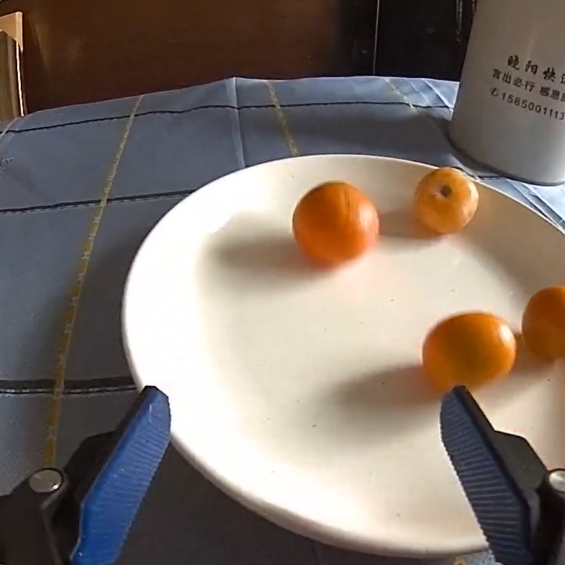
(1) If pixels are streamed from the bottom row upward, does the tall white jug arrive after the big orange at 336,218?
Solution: Yes
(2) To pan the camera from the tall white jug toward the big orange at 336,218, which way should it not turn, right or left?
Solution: Right
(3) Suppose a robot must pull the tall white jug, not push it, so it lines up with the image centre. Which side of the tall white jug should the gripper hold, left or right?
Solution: Left
